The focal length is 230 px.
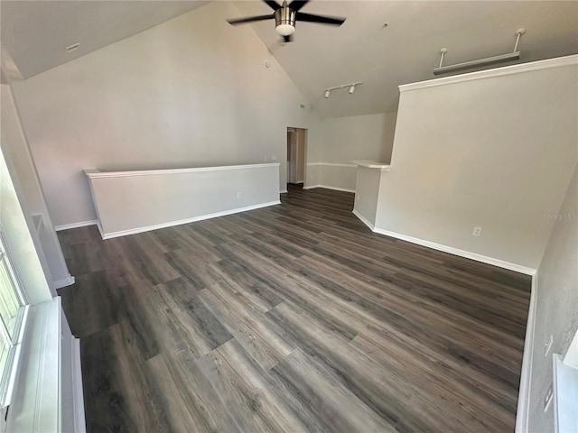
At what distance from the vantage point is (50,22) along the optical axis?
202 centimetres

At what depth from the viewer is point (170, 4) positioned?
131 inches

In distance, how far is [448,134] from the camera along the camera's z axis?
9.95 feet

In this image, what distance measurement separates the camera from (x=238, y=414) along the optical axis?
4.25 feet

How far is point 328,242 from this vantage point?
3.62 meters

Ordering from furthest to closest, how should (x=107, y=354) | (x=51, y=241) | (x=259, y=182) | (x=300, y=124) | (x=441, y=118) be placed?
(x=300, y=124)
(x=259, y=182)
(x=441, y=118)
(x=51, y=241)
(x=107, y=354)

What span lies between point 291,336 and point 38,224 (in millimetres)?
2397

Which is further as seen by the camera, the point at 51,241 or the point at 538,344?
the point at 51,241

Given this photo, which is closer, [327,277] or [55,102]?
[327,277]

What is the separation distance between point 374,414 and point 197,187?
417 cm

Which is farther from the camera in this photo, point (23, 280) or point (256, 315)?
point (256, 315)

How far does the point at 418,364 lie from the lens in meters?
1.61

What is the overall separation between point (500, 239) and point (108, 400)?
414 centimetres

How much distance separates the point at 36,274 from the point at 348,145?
7.50 m

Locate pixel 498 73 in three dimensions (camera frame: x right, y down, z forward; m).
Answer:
(2.37, -1.62, 2.58)

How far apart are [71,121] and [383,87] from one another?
6118 millimetres

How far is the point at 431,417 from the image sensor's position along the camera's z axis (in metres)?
1.29

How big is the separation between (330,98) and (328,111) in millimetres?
719

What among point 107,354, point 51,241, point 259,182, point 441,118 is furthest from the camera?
point 259,182

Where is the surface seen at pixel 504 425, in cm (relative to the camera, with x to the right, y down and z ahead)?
(119, 116, 126)

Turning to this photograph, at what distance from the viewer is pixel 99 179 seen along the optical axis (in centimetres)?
336

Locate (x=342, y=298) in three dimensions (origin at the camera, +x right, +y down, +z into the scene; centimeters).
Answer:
(54, 82, 229)

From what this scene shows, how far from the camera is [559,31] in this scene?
9.62 feet
